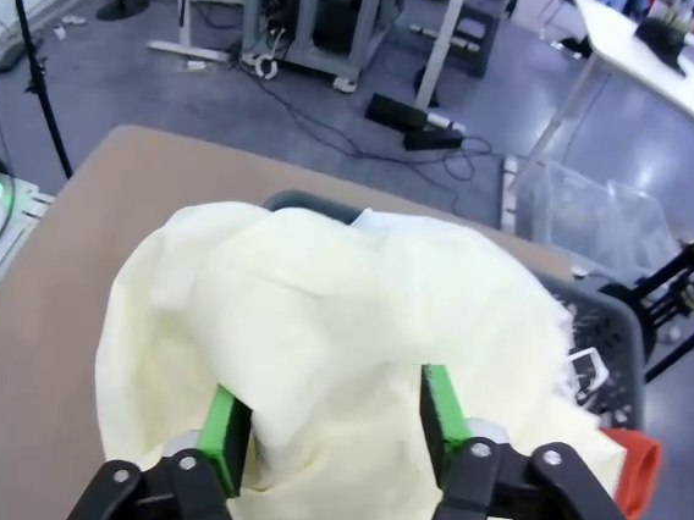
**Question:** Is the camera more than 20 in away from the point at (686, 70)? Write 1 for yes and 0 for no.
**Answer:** 1

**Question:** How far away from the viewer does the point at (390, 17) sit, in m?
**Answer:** around 2.330 m

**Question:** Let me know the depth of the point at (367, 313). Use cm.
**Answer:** around 13.9 cm

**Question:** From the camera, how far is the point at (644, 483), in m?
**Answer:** around 0.215 m

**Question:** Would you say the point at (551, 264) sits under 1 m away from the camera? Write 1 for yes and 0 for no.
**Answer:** 1

